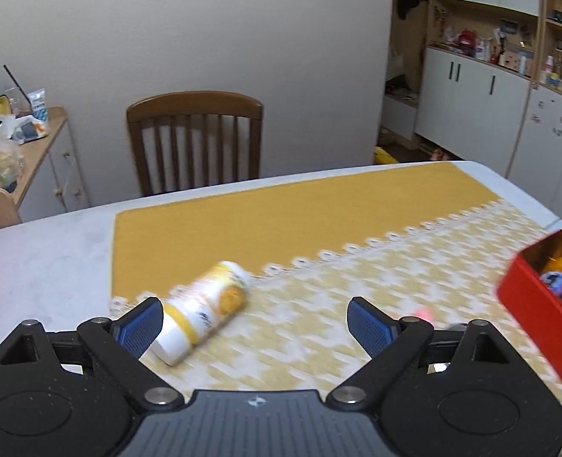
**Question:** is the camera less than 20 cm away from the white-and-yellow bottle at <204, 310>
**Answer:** no

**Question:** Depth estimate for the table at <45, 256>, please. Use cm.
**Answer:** 34.3 cm

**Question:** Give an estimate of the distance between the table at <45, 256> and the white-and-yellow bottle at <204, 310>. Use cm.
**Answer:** 26.5 cm

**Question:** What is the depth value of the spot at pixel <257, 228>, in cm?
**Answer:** 41.5 cm

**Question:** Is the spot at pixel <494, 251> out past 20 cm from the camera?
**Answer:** yes

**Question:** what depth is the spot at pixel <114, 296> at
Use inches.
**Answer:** 12.0 in

